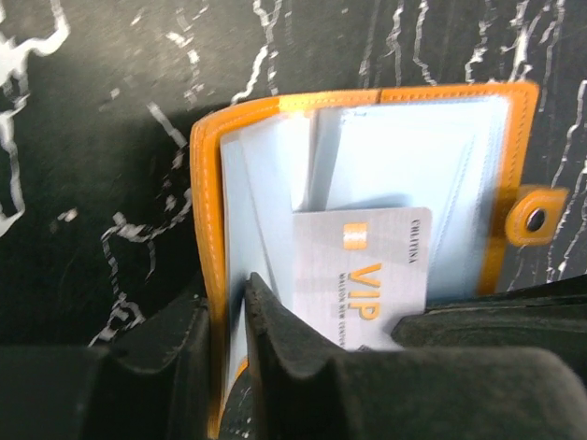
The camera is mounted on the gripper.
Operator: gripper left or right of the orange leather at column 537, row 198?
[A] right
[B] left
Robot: B
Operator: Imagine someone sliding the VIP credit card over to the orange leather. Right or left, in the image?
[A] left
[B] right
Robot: B
